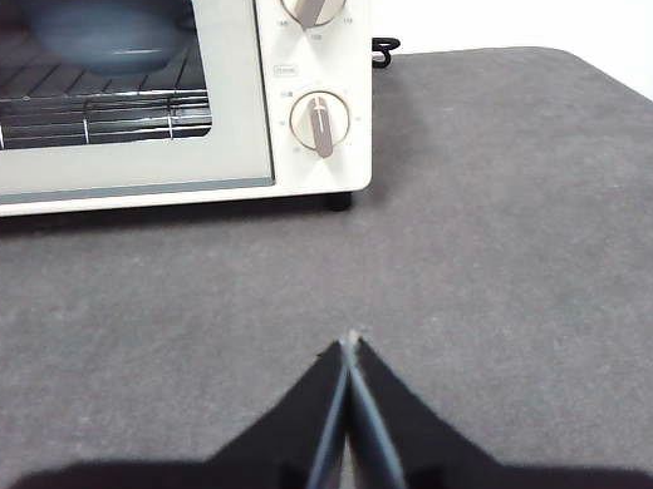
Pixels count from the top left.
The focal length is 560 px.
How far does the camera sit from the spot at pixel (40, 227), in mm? 403
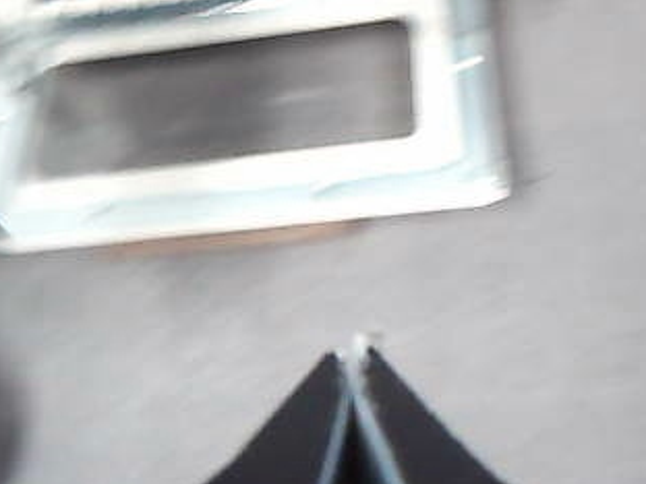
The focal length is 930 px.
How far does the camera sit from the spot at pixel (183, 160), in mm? 544
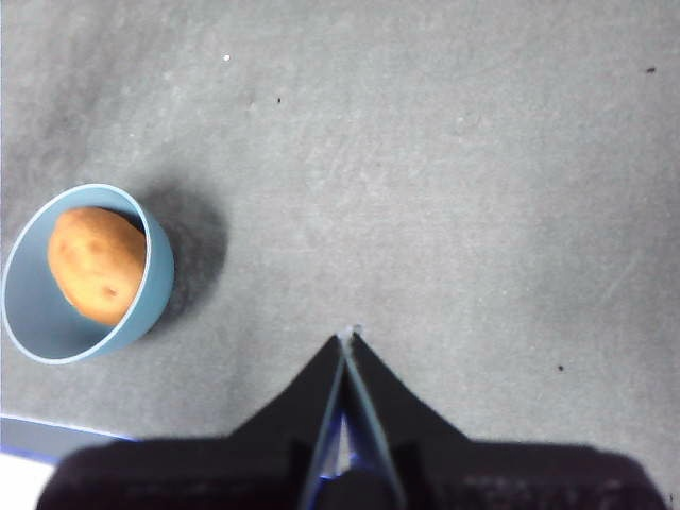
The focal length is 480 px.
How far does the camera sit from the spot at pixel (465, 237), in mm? 299
